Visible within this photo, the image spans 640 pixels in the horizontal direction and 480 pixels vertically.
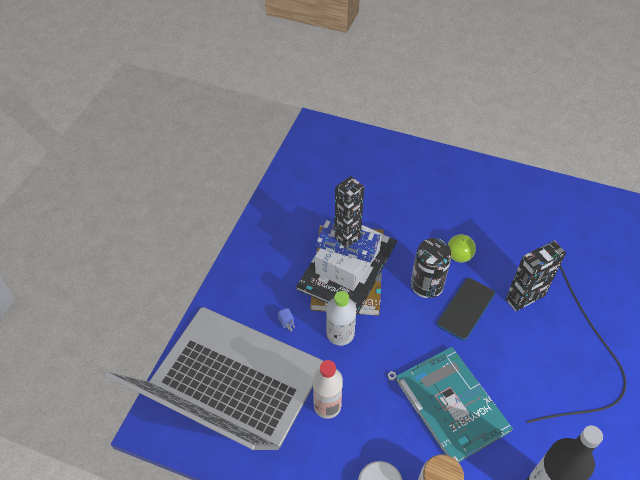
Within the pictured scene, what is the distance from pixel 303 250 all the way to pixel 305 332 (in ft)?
0.741

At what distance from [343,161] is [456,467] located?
88.6 centimetres

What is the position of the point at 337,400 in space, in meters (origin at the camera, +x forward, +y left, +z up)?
(1.343, -0.035, -0.317)

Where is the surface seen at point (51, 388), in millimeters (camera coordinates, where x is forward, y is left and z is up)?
(2407, 949, -525)

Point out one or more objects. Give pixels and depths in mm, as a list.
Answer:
- laptop [232,380]: 1437 mm
- box [535,275]: 1440 mm

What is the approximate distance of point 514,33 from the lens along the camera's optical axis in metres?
3.603

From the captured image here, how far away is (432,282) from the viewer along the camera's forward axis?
151.0 centimetres

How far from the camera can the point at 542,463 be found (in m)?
1.198

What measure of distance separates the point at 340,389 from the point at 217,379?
282 millimetres

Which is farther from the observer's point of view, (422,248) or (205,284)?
(205,284)

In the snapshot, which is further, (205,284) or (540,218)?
(540,218)

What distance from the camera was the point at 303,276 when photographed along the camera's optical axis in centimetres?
156.4

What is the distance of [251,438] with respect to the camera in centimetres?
125.1

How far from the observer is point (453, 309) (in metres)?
1.542

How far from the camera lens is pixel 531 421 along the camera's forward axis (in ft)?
4.551

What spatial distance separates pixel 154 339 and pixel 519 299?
4.857 ft

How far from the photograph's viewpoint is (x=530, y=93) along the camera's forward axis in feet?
10.892
